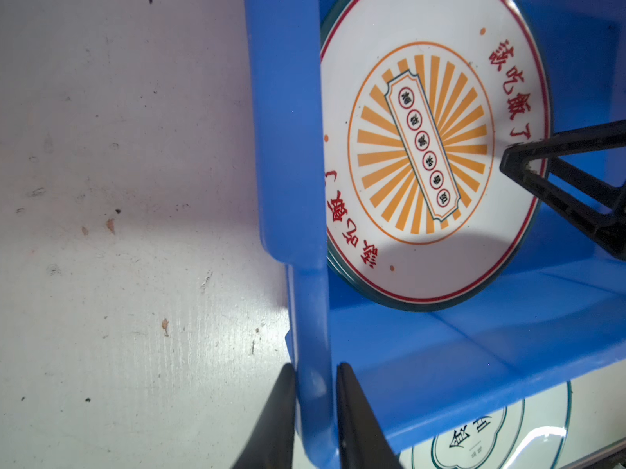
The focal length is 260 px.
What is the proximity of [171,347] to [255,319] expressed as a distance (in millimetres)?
53

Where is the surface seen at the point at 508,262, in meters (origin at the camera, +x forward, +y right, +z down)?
(0.193, 0.146, 0.019)

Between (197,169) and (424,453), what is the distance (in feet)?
0.916

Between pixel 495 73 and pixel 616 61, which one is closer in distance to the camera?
pixel 495 73

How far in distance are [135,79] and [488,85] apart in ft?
0.741

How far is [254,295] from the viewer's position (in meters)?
0.178

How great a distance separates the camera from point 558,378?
12.8 cm

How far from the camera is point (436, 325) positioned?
161 mm

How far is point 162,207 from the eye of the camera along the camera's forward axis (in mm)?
154

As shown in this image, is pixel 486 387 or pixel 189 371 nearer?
pixel 486 387

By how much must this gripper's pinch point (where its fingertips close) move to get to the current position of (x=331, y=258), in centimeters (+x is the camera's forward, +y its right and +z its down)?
(5.6, 1.0, -3.7)

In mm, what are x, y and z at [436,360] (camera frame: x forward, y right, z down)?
(133, 62, 60)

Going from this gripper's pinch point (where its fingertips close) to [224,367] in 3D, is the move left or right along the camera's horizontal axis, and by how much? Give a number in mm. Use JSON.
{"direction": "left", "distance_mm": 60}

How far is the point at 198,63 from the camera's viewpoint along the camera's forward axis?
14.9 centimetres

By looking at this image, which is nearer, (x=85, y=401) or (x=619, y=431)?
(x=85, y=401)

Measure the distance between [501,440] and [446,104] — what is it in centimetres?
30.3

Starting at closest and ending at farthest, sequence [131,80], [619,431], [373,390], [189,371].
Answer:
[373,390], [131,80], [189,371], [619,431]

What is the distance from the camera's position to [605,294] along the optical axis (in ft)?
0.625

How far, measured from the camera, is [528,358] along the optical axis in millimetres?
133

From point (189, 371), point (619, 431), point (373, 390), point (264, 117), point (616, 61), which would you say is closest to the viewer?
point (264, 117)

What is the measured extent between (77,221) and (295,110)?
143mm

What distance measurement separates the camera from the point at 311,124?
0.074 metres

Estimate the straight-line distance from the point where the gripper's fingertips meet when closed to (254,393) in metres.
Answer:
0.116

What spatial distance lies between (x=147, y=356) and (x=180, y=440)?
0.200ft

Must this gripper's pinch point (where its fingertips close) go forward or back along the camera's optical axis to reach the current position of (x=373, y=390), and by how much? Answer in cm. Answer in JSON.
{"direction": "forward", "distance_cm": 2.2}

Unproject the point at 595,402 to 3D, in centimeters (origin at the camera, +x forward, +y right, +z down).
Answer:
(32.6, 35.5, 19.8)

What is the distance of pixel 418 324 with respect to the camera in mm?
162
